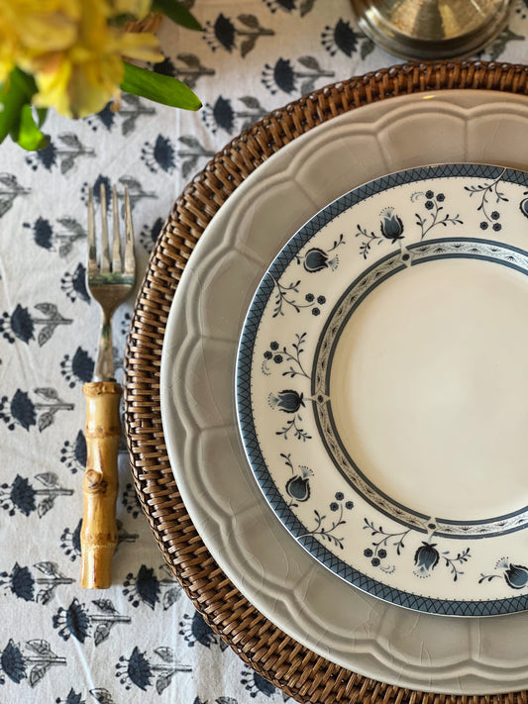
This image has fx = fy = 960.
What's the span of the fork tine near (129, 237) along its longest direction? [millimetres] Just the number.
Answer:
46
What's the span of the bamboo fork handle near (100, 482) along its longest direction? [millimetres] Just the number.
Answer:
105
How wide is the fork tine near (129, 237) from the gripper's point of view? [millimetres] Just the number.
Answer:
4
What's the bamboo fork handle near (100, 482)'s width? [millimetres] Just the number.
Answer:
16
between the green leaf near (158, 88) and the bamboo fork handle near (100, 482) which is further from camera
Answer:
bamboo fork handle
How far away does the fork tine near (129, 237) sit from the point where this was shot? [millimetres] Just the number.
Answer:
509
